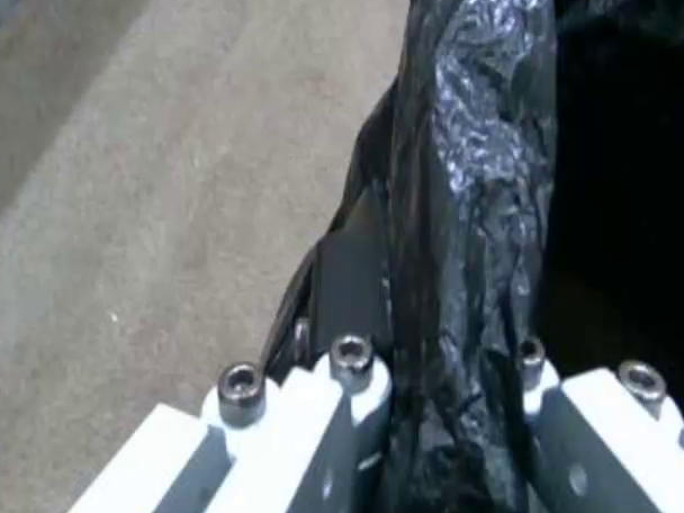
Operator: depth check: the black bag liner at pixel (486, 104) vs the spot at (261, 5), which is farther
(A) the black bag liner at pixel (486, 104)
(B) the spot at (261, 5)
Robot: B
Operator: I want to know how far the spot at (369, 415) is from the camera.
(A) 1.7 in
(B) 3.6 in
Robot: B
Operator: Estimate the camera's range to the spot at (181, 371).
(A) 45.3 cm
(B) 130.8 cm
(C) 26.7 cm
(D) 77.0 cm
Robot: A
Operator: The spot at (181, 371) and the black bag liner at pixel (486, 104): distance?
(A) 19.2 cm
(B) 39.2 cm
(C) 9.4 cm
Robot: B
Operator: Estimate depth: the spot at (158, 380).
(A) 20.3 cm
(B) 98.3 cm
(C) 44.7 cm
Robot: C
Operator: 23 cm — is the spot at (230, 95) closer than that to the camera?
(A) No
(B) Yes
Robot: A
